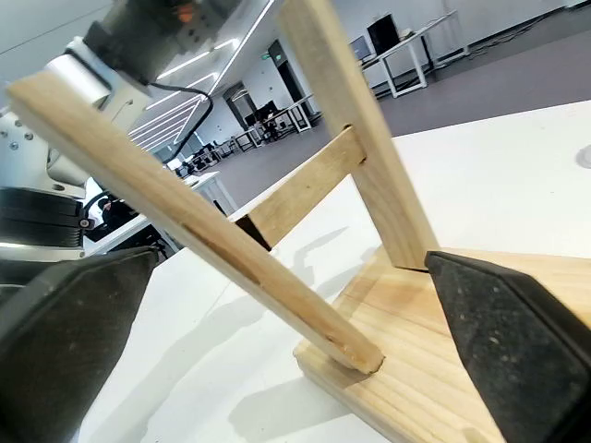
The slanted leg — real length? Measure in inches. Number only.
8.0

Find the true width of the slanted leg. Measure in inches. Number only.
0.8

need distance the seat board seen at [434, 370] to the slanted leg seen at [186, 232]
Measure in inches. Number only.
5.7

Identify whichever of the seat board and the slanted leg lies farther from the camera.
seat board

